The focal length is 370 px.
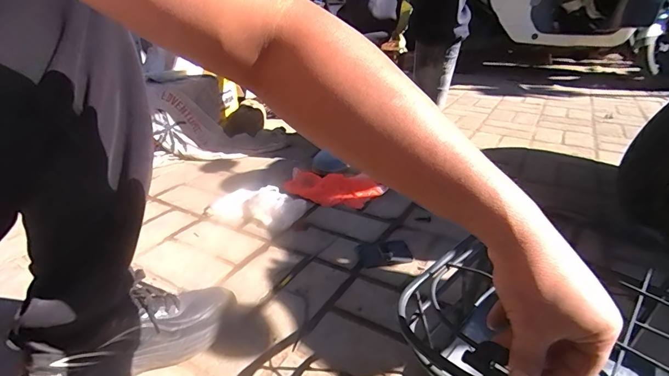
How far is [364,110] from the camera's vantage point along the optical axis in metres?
0.257

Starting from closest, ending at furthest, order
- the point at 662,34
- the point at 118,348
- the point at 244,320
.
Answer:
1. the point at 118,348
2. the point at 244,320
3. the point at 662,34

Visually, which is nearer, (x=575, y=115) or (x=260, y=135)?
(x=260, y=135)

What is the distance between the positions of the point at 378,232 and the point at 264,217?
10.22 inches

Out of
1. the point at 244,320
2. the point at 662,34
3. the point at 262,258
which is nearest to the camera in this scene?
the point at 244,320

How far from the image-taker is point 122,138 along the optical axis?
1.372ft

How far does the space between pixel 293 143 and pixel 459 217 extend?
106.2cm

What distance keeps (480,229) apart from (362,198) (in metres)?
0.663

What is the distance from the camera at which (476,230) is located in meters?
0.262

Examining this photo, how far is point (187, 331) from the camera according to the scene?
51.0 centimetres

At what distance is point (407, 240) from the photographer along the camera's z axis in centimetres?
77.2

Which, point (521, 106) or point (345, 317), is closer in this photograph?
point (345, 317)

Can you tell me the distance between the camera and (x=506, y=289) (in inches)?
10.42

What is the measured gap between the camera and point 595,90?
2.126m

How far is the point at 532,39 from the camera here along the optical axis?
2.278m

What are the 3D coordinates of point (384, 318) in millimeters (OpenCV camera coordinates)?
(78, 206, 588)

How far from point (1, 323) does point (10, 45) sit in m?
0.502

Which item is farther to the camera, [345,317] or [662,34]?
[662,34]

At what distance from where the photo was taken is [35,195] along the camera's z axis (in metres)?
0.407

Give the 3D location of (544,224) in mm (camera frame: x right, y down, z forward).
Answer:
(143, 25, 254)

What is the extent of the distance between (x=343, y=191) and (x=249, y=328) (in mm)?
448

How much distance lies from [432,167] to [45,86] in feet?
1.325

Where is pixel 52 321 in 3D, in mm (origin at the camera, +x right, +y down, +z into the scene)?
(-300, 142, 398)
